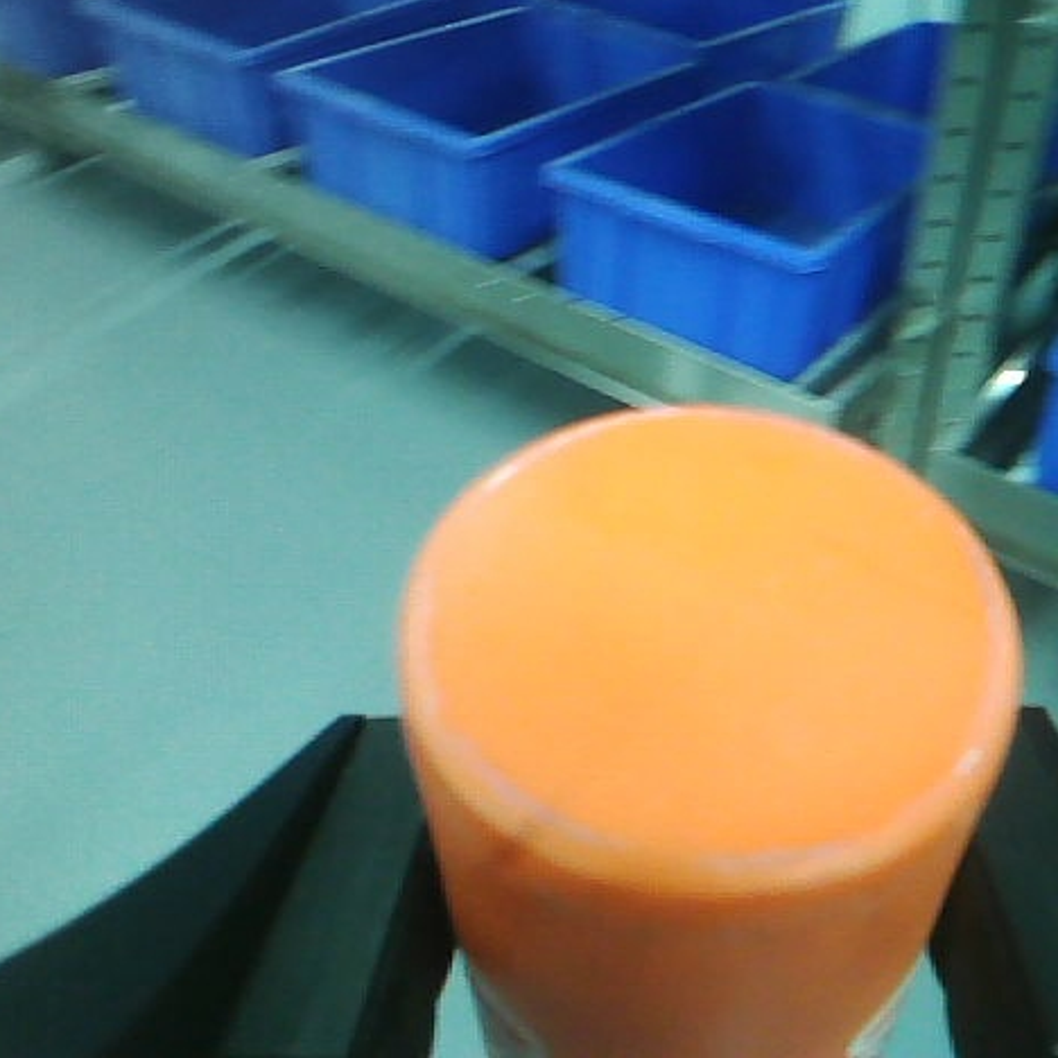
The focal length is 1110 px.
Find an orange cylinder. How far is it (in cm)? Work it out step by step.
Position in the image: (710, 697)
Edges: (405, 731), (1013, 731)
Span in the image = 1013 - 405 = 608 px
True span ≈ 4.6 cm
Depth = focal length * true span / span in the image = 1110 * 4.6 / 608 = 8.4 cm
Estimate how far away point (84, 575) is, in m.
1.51
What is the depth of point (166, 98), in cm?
170.5
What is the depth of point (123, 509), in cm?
159.4
